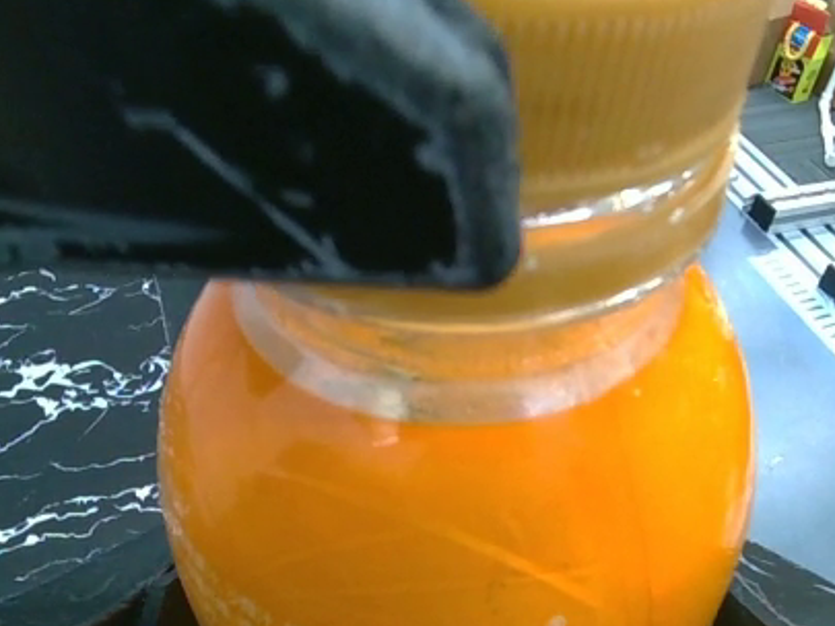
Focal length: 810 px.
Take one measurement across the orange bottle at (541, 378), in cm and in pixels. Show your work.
Real span ≈ 5.6 cm
Opposite edges: (176, 357), (744, 390)
Span in pixels = √((744 − 176)² + (390 − 357)²) = 569 px
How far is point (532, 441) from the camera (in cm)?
6.3
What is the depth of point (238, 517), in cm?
6.9
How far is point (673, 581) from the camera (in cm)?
7.1
